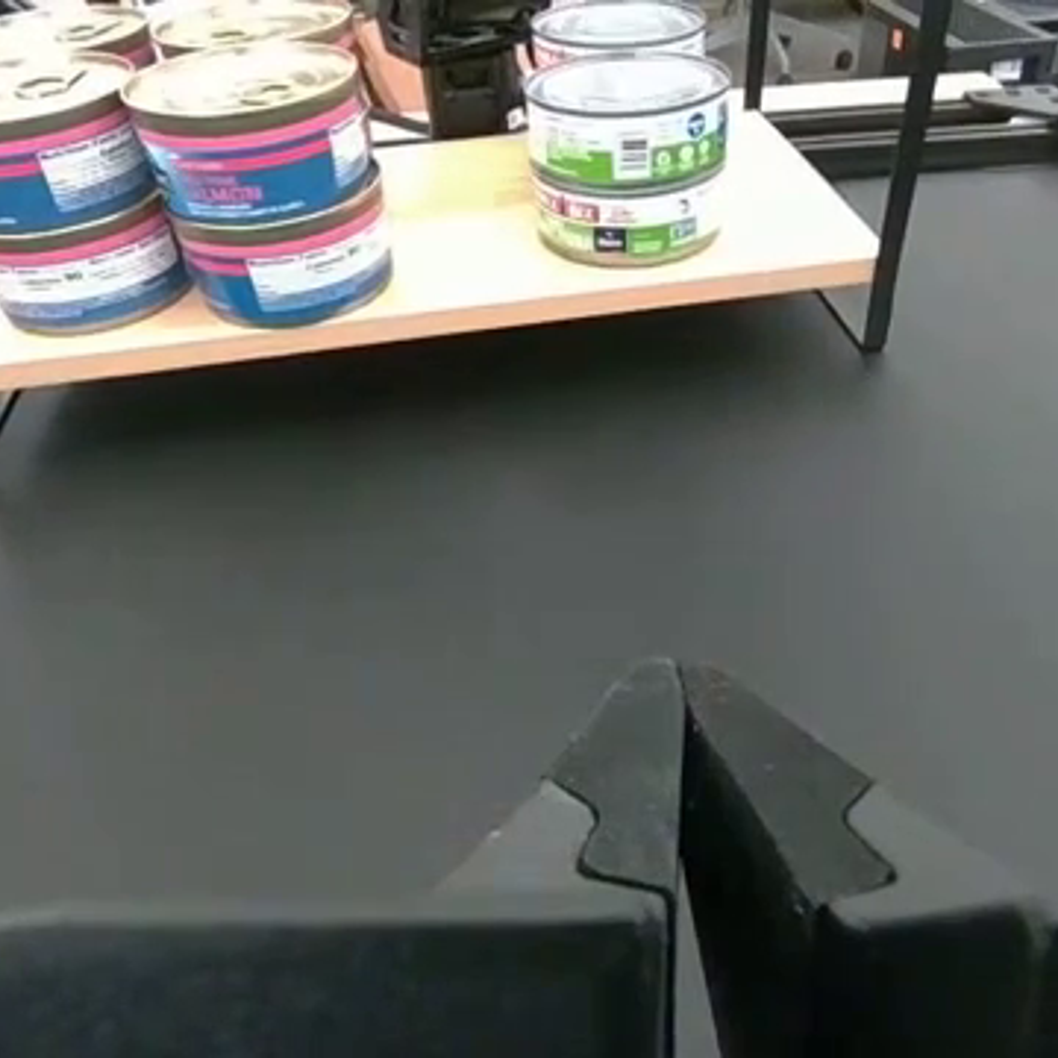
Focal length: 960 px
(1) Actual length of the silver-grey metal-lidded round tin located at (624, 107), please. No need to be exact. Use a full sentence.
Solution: Lengthwise, the silver-grey metal-lidded round tin located at (624, 107) comes in at around 8 cm.
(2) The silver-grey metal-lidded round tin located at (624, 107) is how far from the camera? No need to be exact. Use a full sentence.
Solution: The depth of the silver-grey metal-lidded round tin located at (624, 107) is 37 cm.
